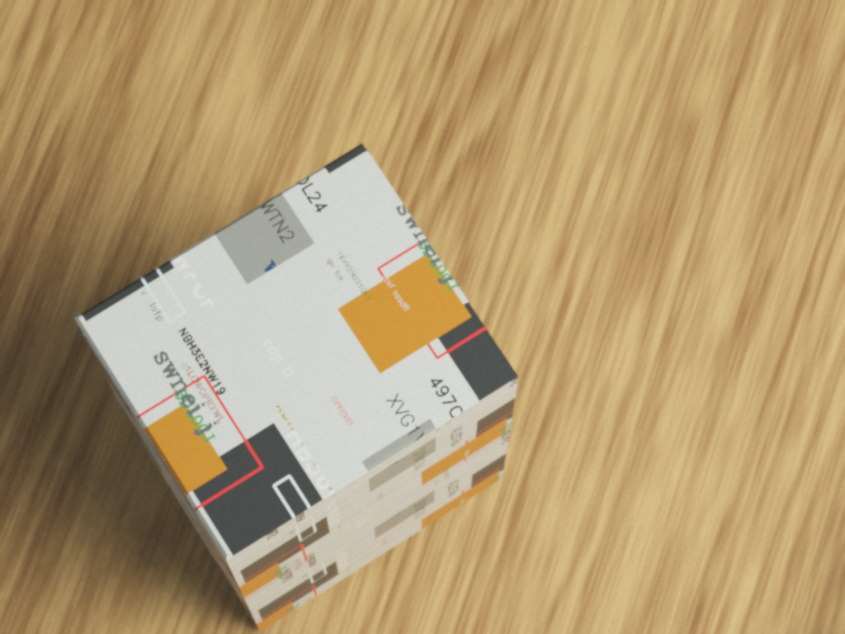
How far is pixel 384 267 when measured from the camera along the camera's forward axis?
1.971 ft

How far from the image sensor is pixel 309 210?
60.4cm

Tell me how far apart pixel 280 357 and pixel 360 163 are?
2.01 inches

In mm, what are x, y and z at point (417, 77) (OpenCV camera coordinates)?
(-2, -70, 746)

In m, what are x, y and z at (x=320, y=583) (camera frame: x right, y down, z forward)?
(-0.028, 0.072, 0.692)

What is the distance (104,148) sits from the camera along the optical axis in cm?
74.1

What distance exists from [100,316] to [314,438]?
59mm

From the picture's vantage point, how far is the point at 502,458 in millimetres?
686

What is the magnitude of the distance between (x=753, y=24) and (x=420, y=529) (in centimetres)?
18.0

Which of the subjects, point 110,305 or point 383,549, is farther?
point 383,549

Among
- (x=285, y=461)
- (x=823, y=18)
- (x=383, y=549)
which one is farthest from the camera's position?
(x=823, y=18)

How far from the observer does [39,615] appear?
0.71 m

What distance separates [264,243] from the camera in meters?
0.60

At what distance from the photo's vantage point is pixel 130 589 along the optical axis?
0.71 meters

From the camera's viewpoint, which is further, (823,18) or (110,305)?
(823,18)

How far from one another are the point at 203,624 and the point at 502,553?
0.09 metres

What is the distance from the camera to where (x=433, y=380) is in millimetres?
594

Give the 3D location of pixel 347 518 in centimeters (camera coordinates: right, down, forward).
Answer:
(-1.8, 5.0, 62.8)

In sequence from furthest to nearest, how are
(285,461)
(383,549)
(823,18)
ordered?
1. (823,18)
2. (383,549)
3. (285,461)

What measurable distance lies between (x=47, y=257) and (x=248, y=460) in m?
0.17

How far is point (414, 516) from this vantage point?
0.69 m

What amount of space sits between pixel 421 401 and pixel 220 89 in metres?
0.18
